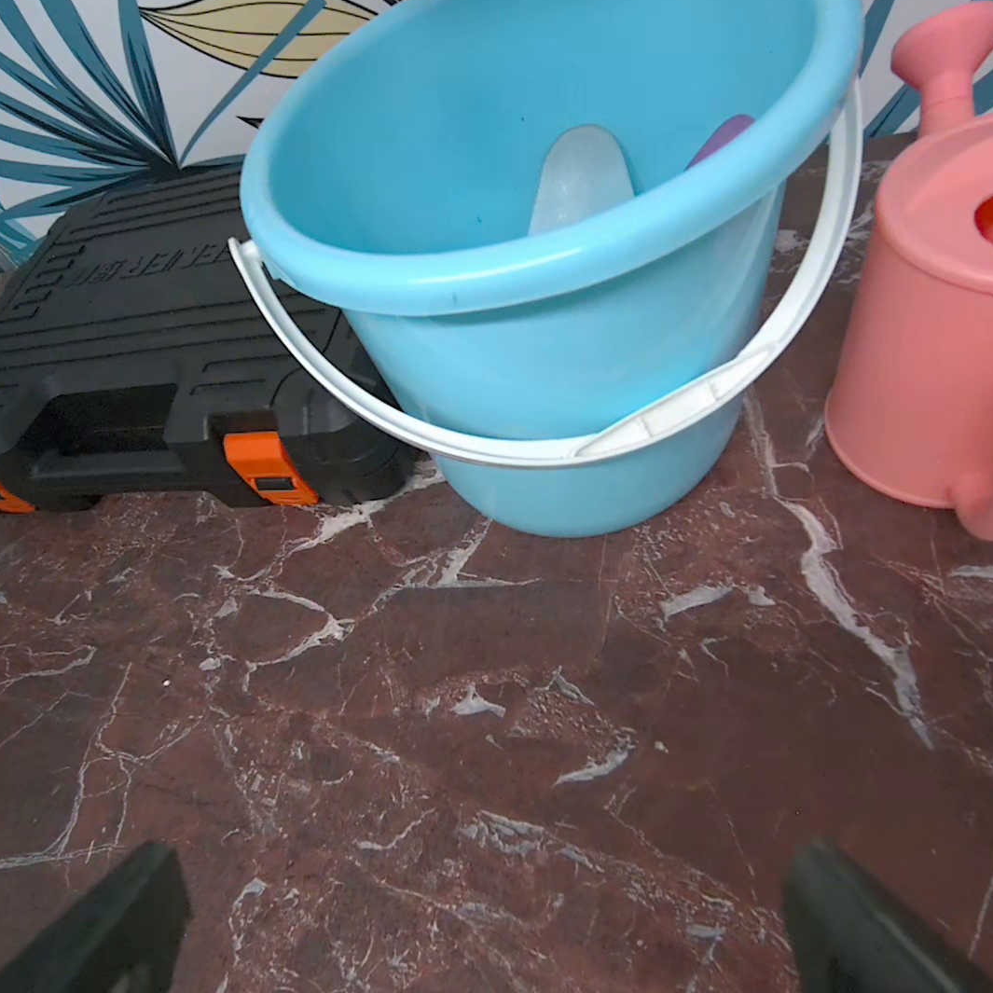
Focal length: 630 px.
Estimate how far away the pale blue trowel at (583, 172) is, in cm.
30.8
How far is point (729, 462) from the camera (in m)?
0.332
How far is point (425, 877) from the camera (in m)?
0.264
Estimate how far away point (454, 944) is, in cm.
24.9
